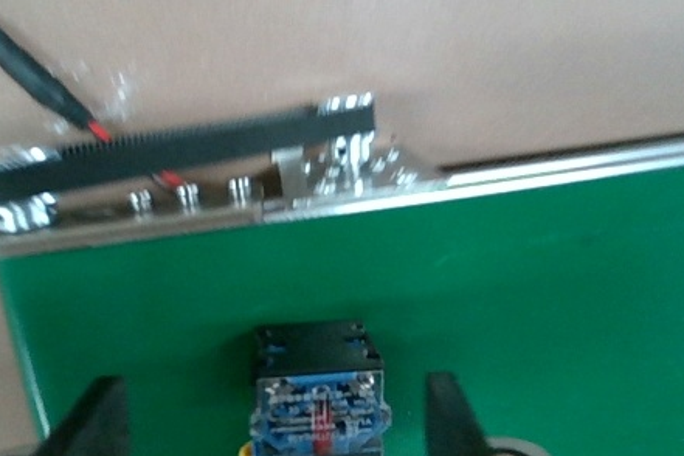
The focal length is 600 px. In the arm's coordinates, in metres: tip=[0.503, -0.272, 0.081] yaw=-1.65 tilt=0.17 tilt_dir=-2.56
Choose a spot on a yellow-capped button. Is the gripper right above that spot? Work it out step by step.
Yellow-capped button: at (320, 416)
Where the gripper would land: (277, 395)
Error right in the image ≈ 0.011 m
Error up in the image ≈ -0.001 m
Image right, in the arm's axes = (cos(yaw), sin(yaw)) = (cos(-1.65), sin(-1.65)) = (-0.079, -0.997)
Image up, in the arm's axes = (-sin(yaw), cos(yaw)) = (0.997, -0.079)
Move = error right · image right + error up · image up = 0.011 · (-0.079, -0.997) + (-0.001) · (0.997, -0.079) = (-0.002, -0.011) m
Target = tip + move = (0.503, -0.272) + (-0.002, -0.011) = (0.501, -0.283) m
Distance to move = √((-0.002)² + (-0.011)²) = 0.011 m
Lined up (within 0.02 m)? 0.011 < 0.02, so yes
